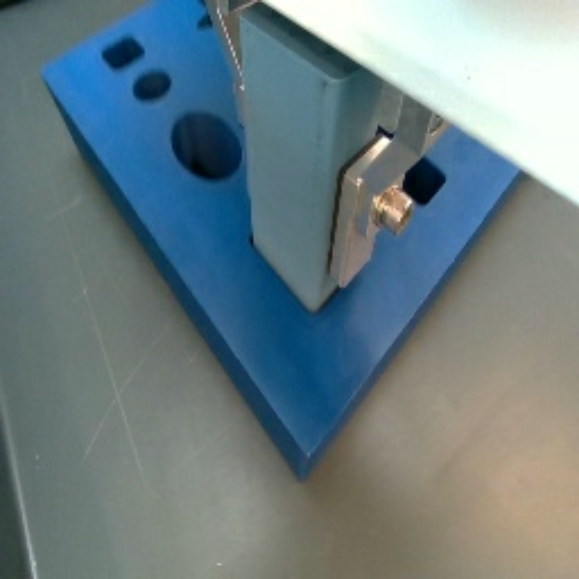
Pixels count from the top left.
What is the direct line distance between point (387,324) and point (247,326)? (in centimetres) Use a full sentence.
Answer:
The actual distance between point (387,324) and point (247,326) is close to 5.7 centimeters.
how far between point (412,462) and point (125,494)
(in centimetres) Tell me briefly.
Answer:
The Euclidean distance from point (412,462) to point (125,494) measures 13.7 centimeters.
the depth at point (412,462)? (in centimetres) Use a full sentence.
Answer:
Relative to the camera, point (412,462) sits at a depth of 17.0 centimeters.
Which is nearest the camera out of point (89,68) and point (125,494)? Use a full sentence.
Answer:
Looking at point (89,68) and point (125,494), the camera sits closer to point (125,494).
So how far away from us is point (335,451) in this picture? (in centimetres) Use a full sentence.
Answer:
The distance between the camera and point (335,451) comes out to 17.3 centimeters.
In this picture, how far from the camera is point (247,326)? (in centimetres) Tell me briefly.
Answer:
Point (247,326) sits 14.5 centimeters from the camera.
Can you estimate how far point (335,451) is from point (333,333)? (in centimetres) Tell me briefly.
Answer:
The distance separating point (333,333) and point (335,451) is roughly 5.5 centimeters.
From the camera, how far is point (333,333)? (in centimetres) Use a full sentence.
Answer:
The estimated depth of point (333,333) from the camera is 14.3 centimeters.
